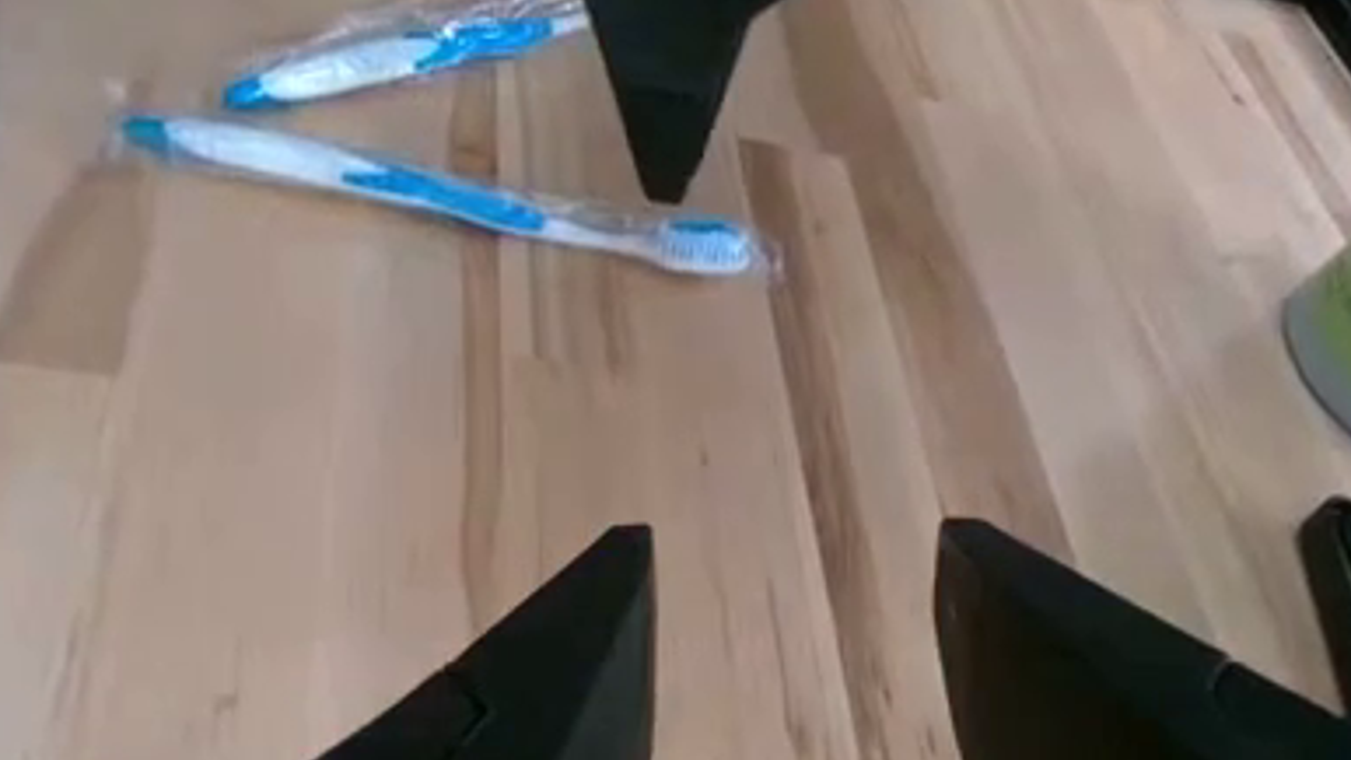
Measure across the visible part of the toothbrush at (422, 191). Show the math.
Real size ≈ 18.9 cm
Endpoints: (125, 133), (760, 258)
Apparent size = sqrt((760 - 125)^2 + (258 - 133)^2) = 647 px
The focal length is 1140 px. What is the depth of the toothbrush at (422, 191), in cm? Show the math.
Distance from the camera = focal length * real size / apparent size = 1140 * 18.9 / 647 = 33.3 cm
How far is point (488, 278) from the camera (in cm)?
33.4
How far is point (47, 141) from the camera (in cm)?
30.9
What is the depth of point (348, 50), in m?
0.359
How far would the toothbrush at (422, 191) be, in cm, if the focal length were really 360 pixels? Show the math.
Distance from the camera = focal length * real size / apparent size = 360 * 18.9 / 647 = 10.5 cm
